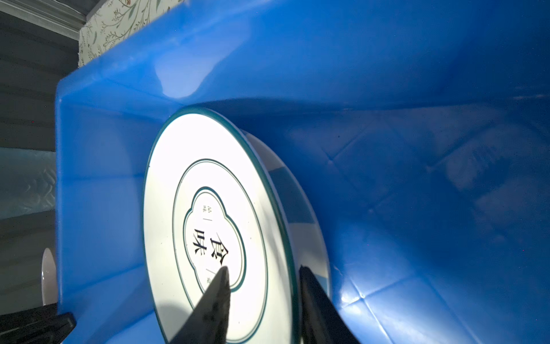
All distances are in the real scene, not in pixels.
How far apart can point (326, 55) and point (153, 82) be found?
3.62 inches

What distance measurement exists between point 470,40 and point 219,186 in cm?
13.3

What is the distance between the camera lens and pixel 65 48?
1.514 ft

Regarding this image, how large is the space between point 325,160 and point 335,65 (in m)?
0.069

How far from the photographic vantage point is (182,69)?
0.277 ft

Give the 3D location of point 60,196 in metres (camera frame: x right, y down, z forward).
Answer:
(-0.172, 0.023, 0.162)

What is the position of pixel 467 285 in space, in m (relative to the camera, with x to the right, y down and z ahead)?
(0.095, 0.052, 0.091)

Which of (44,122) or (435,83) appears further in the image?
(44,122)

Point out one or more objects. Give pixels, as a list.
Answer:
- blue-white striped plate (297, 193)

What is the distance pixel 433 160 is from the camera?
9.7cm

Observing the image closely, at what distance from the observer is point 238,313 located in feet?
0.443

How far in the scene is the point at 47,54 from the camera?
1.442 feet

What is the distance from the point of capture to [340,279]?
123mm

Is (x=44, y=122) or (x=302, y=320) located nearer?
(x=302, y=320)

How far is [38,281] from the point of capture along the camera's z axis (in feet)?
1.473

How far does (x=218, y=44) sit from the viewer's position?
0.210 feet

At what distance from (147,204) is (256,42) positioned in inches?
7.57

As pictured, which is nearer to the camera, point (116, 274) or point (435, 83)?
point (435, 83)
